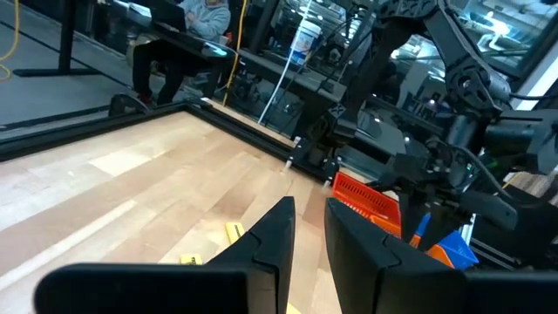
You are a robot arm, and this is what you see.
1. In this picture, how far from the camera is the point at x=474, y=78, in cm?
41.0 centimetres
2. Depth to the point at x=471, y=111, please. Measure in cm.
40.6 centimetres
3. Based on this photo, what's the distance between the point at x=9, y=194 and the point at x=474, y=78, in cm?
62.3 centimetres
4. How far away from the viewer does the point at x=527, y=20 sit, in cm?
312.3 centimetres
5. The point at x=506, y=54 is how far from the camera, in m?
3.253 metres
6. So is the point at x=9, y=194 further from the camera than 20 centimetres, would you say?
Yep
